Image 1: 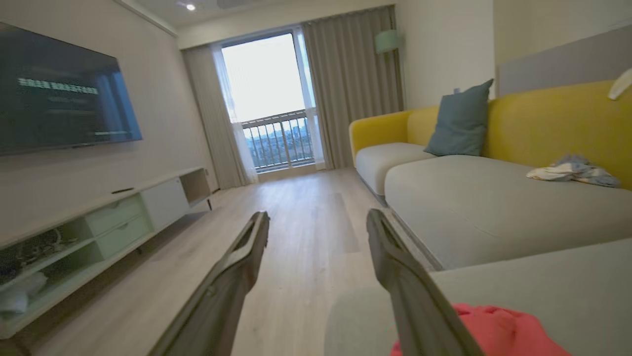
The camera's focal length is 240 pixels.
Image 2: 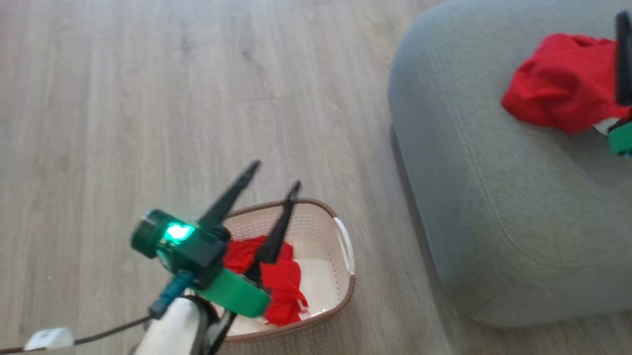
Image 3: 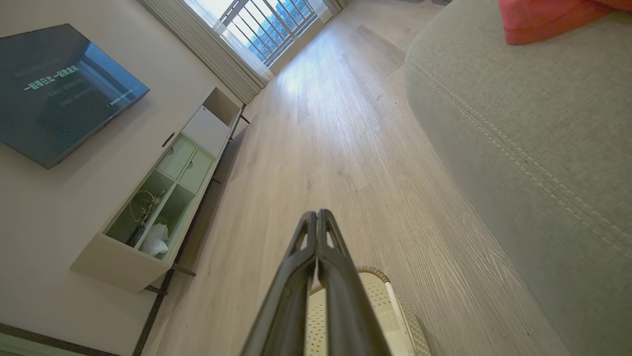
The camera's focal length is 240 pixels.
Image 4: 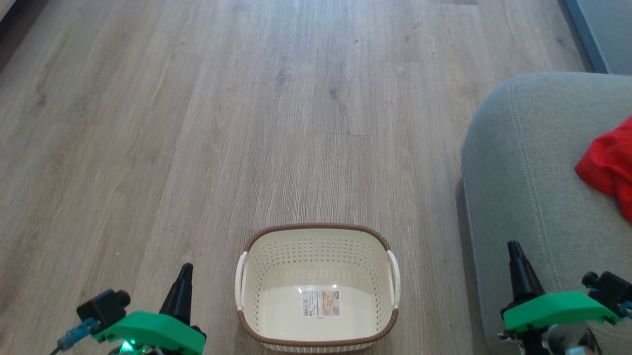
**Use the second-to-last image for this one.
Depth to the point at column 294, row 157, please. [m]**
Approx. 1.37 meters

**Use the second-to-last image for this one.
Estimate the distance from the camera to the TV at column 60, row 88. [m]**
Approx. 1.50 meters

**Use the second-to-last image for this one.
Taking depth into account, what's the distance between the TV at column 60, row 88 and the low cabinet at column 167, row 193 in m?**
Approx. 1.00 meters

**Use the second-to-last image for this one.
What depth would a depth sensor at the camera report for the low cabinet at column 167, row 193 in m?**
Approx. 1.47 meters

